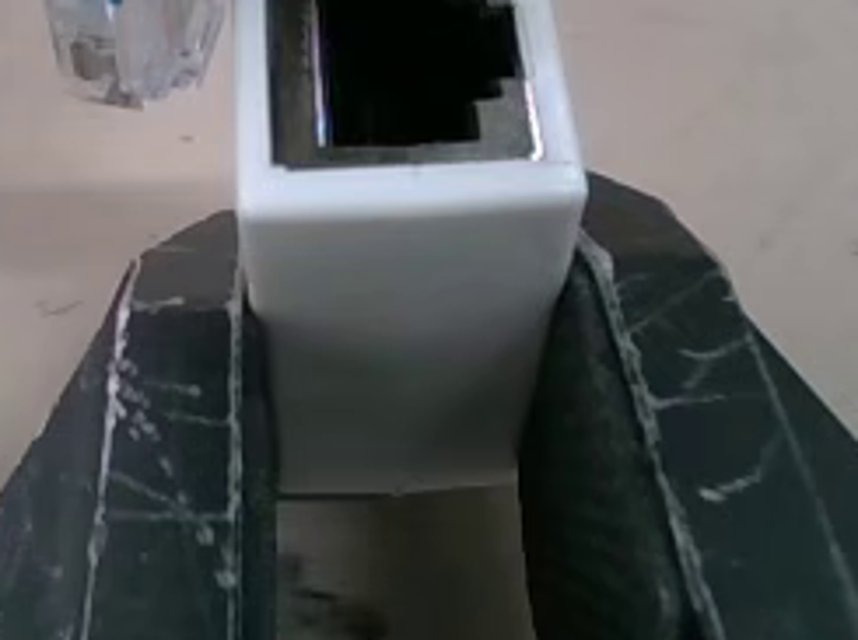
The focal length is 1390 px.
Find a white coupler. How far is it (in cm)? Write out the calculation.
Location: (411, 162)
Edges: (240, 215), (586, 194)
Apparent size = sqrt((586 - 240)**2 + (215 - 194)**2) = 347 px
Real size ~ 1.8 cm
Distance from the camera = focal length * real size / apparent size = 1390 * 1.8 / 347 = 7.2 cm
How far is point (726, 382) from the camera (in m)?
0.069
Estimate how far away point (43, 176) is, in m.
0.104
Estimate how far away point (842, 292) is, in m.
0.094
